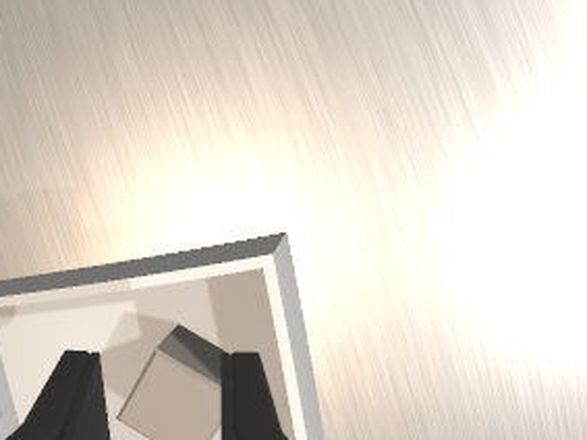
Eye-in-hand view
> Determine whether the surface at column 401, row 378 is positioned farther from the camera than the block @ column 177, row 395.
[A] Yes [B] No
[A] Yes
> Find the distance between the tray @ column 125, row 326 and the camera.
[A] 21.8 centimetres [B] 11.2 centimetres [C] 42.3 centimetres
[A] 21.8 centimetres
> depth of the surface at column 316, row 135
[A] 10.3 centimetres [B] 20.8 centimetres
[B] 20.8 centimetres
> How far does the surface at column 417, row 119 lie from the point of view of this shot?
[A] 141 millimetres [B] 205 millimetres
[B] 205 millimetres
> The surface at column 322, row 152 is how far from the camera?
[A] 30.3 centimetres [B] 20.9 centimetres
[B] 20.9 centimetres
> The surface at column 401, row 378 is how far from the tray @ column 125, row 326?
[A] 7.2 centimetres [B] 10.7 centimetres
[B] 10.7 centimetres
